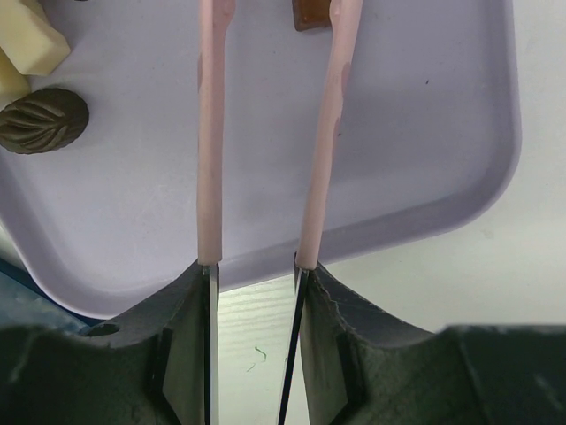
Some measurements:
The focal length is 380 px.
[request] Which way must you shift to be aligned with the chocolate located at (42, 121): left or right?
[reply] left
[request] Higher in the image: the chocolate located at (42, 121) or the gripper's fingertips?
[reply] the chocolate located at (42, 121)
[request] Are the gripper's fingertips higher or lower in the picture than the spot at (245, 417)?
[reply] higher
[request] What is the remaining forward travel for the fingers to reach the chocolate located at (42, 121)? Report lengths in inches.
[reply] about 1.6 inches
